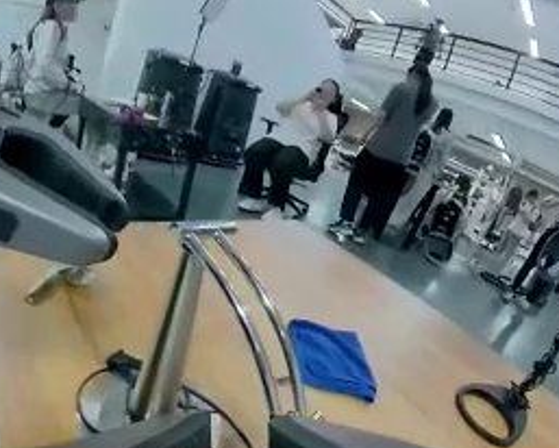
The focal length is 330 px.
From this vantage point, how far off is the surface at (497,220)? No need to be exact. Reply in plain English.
It's 5.2 m away.
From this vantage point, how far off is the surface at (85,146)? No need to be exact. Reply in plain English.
It's 2.2 m away.
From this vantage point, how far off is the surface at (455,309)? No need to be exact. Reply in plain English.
It's 2.5 m away.
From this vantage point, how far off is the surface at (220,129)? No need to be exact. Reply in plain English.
It's 3.6 m away.
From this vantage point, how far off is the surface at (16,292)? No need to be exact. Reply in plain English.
It's 0.4 m away.
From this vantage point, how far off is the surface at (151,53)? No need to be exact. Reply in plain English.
It's 2.8 m away.
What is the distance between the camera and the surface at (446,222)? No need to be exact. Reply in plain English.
3.4 m or so.
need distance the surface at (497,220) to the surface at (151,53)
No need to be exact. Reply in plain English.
5.6 m
